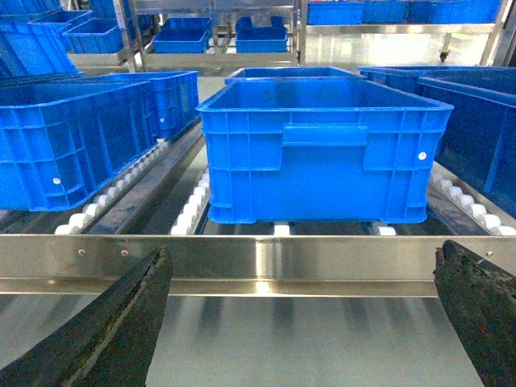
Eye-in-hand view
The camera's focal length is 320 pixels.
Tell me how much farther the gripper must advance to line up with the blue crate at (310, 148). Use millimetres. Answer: 313 millimetres
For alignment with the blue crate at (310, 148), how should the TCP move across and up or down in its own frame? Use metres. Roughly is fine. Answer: right by 0.05 metres; down by 0.08 metres
